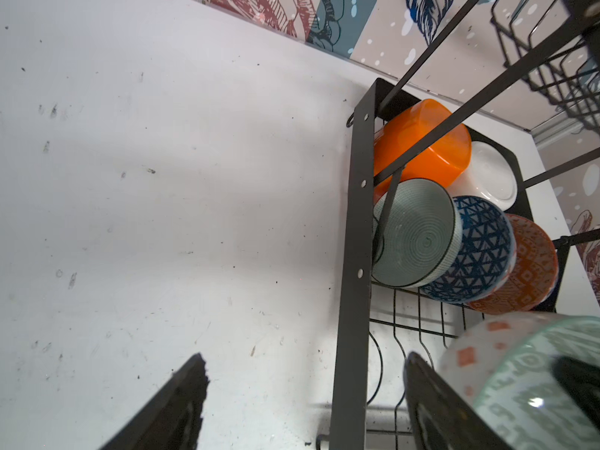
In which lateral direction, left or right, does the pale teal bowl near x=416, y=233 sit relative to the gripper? Right for the pale teal bowl near x=416, y=233.
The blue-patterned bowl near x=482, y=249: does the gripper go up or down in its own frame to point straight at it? Go down.
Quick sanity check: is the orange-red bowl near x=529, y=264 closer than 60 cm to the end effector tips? Yes
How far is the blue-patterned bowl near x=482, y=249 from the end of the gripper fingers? 24.8 cm.
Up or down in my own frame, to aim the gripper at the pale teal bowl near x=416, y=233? To aim directly at the pale teal bowl near x=416, y=233, the end effector must shift, in its own frame, down.
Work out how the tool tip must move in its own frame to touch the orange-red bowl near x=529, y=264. Move 25.9 cm to the right, 8.4 cm down and 17.0 cm forward.
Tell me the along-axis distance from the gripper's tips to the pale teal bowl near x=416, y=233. 16.6 cm or so.
